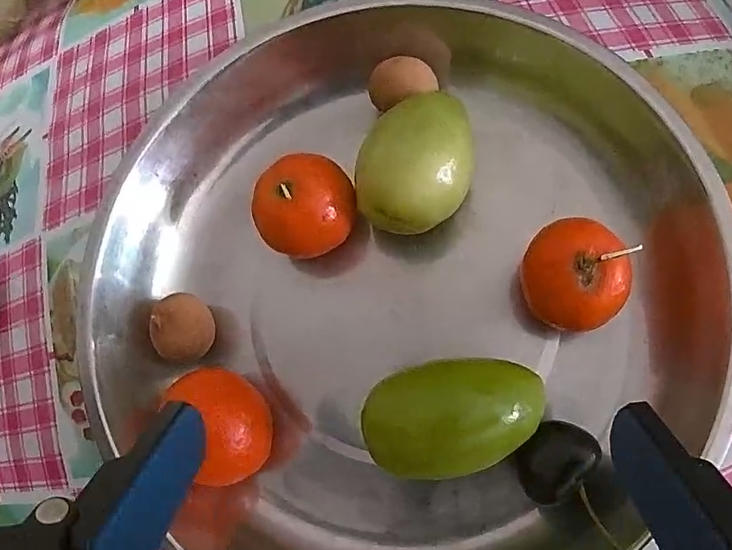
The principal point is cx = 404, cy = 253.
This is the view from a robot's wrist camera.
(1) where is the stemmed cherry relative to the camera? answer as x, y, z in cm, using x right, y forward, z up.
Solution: (4.7, 13.9, -6.3)
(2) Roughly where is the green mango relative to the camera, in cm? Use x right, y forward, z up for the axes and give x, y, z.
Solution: (1.4, 13.7, -4.3)
